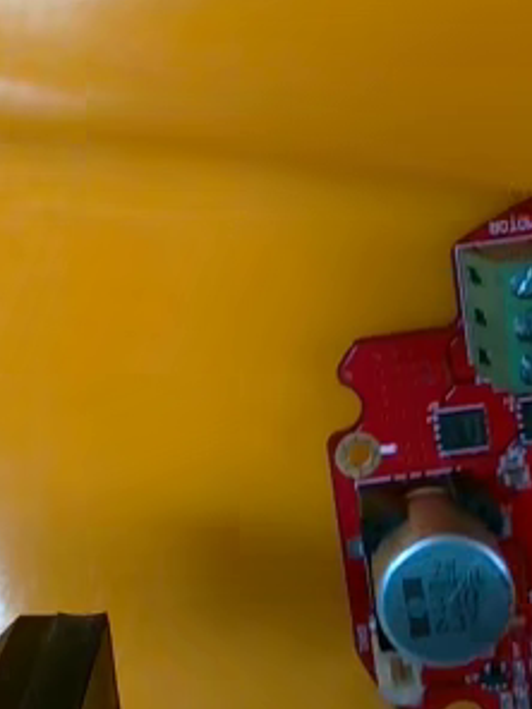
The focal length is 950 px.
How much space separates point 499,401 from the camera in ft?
0.400

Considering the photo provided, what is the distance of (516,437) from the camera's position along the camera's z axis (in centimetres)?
12.3

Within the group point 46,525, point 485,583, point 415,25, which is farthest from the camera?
point 46,525

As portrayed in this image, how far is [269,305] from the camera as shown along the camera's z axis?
0.403 ft

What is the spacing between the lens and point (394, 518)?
0.122m

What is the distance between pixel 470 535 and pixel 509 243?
35mm

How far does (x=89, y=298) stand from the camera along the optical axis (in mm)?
124

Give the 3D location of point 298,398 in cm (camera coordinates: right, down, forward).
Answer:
(0.4, 0.6, 12.8)

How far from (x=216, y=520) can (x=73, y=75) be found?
0.094 metres

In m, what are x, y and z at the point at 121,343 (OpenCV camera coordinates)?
(-0.019, -0.002, 0.126)

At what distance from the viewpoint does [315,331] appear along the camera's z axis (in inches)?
4.89

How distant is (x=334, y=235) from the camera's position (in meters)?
0.119

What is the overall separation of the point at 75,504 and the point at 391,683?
4.8 cm

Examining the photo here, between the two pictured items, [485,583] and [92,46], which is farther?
[485,583]

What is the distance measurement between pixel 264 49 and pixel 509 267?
6.3cm

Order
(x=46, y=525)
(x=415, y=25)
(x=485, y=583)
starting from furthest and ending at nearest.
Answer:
(x=46, y=525), (x=485, y=583), (x=415, y=25)

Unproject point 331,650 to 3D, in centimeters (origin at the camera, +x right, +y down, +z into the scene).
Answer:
(1.0, 4.2, 14.5)

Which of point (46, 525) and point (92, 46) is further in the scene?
point (46, 525)

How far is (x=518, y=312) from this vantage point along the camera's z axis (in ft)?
0.349

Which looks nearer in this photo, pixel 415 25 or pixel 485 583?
pixel 415 25

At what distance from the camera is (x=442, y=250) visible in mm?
119

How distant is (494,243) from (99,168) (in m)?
0.050

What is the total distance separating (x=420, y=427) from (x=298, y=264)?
2.6 cm
